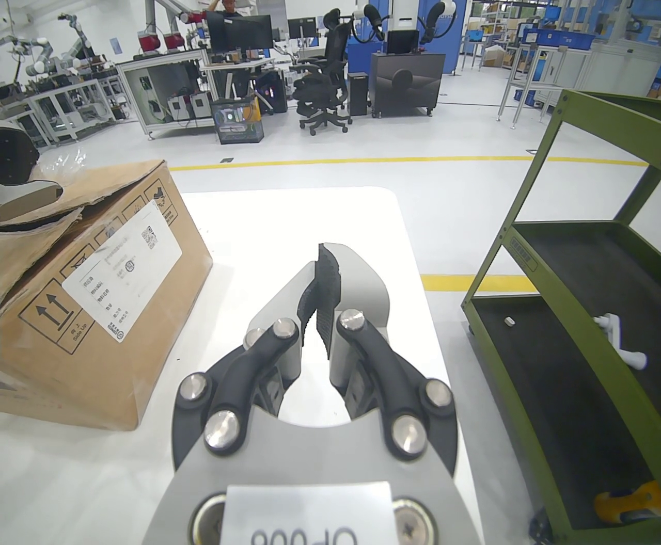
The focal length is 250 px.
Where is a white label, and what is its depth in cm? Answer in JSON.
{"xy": [115, 283], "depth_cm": 21.3}
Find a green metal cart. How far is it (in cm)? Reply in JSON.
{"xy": [554, 339], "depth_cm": 73.5}
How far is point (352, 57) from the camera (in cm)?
302.9
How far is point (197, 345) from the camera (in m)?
0.29
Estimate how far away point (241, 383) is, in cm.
6.7
